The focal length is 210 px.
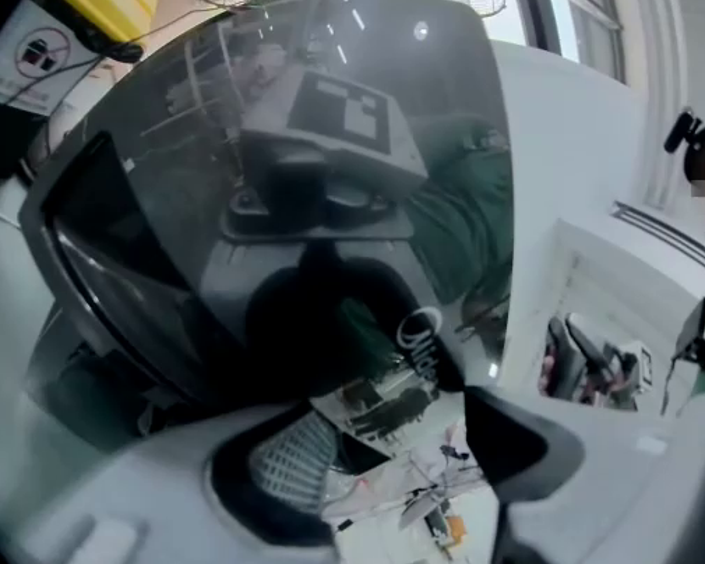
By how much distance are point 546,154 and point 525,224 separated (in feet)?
1.550

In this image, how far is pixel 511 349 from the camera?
7.253ft

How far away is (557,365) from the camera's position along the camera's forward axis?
0.560ft

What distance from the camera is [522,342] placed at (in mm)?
2074

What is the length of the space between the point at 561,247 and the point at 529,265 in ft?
1.178

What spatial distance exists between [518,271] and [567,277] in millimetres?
732

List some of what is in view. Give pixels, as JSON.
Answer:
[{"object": "glossy dark door", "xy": [288, 214]}]

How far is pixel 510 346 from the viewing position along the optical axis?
218.6cm

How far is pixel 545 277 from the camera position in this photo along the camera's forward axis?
56.15 inches

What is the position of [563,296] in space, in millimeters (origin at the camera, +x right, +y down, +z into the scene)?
(2132, 144, 1500)

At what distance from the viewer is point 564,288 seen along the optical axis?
4.723 feet

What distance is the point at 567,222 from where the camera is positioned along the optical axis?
1.035 metres

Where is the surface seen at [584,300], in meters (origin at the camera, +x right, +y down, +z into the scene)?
(2.143, 0.171, 1.249)

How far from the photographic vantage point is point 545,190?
95.1cm
